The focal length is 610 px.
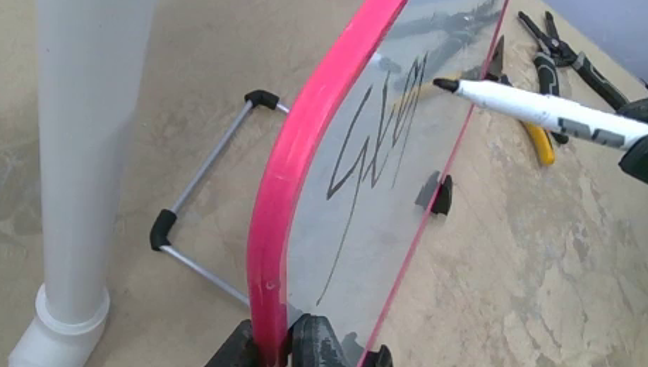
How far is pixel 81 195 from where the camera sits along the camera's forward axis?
0.19 meters

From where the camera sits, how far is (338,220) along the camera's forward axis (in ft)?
0.46

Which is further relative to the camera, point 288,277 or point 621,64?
point 621,64

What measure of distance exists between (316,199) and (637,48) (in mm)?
735

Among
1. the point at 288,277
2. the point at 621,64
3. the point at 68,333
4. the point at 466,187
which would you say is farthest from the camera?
the point at 621,64

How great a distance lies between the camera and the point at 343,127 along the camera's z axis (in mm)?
117

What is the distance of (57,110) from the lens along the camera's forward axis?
0.16 meters

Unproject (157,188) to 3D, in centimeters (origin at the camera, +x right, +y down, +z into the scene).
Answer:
(-10.7, 0.4, 38.8)

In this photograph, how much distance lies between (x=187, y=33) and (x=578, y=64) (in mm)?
412

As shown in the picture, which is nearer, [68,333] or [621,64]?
[68,333]

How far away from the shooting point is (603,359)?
0.47 metres

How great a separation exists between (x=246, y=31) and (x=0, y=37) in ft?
0.58

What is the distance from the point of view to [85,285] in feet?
0.82

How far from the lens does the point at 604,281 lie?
50.9 cm

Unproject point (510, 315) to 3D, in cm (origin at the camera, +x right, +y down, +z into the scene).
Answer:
(14.0, 9.9, 45.1)

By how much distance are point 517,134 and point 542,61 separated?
0.11 m

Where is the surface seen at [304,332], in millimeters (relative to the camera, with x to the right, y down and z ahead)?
(-4, 31, 124)

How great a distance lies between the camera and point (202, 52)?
1.512ft

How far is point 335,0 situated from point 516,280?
28.8 centimetres

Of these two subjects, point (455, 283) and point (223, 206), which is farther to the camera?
point (455, 283)

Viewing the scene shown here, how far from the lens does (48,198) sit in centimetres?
19.6

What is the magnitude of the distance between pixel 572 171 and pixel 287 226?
52.2 centimetres

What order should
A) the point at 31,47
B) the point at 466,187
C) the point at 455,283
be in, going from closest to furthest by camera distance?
1. the point at 31,47
2. the point at 455,283
3. the point at 466,187
